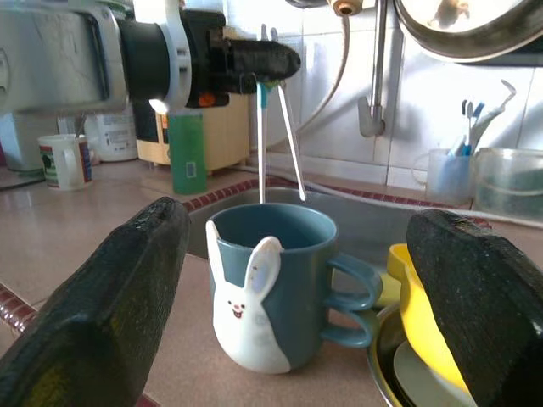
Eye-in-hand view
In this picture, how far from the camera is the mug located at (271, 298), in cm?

approximately 18.6 cm

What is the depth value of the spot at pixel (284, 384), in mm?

approximately 212 mm

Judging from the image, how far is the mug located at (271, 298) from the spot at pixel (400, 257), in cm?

approximately 10.1 cm

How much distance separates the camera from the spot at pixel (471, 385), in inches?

approximately 2.9 in

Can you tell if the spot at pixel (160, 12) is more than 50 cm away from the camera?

no

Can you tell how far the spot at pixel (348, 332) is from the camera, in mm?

approximately 204 mm

